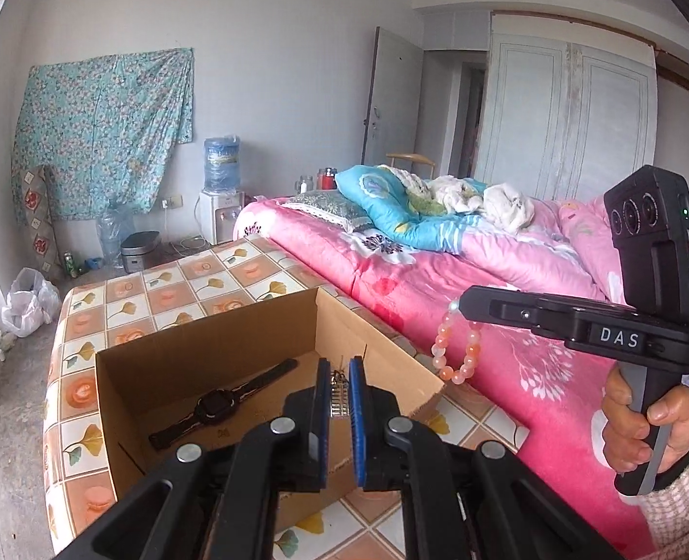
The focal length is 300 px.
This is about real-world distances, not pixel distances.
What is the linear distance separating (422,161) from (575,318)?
2294 mm

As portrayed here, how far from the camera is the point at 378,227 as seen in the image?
0.92 meters

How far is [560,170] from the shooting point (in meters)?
2.03

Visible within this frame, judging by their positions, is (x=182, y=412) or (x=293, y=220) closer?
(x=182, y=412)

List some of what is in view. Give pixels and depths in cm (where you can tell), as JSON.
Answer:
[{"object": "black watch", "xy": [217, 407], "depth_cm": 31.8}, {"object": "pink floral bed", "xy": [448, 274], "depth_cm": 69.5}, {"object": "bracelet", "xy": [455, 353]}, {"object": "water dispenser", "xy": [220, 197]}, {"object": "open cardboard box", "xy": [131, 372], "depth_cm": 26.9}, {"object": "thin gold chain", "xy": [336, 398]}]

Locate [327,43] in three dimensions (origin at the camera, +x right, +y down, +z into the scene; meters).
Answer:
(-0.122, -2.086, 2.033)

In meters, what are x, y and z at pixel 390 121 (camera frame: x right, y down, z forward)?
(0.483, -1.639, 2.767)

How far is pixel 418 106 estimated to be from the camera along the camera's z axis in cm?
291.7

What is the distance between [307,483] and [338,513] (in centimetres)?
24.7

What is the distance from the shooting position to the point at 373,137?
2727 millimetres

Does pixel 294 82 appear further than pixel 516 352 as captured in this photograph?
Yes

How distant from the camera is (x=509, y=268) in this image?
2.251 ft

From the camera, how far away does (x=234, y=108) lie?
1869 mm

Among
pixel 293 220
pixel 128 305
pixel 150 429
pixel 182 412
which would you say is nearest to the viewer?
pixel 150 429

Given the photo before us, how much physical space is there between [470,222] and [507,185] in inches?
12.02

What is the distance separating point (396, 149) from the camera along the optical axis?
9.758ft

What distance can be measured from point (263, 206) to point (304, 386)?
28.65 inches

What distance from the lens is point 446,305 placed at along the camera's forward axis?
1.803 ft
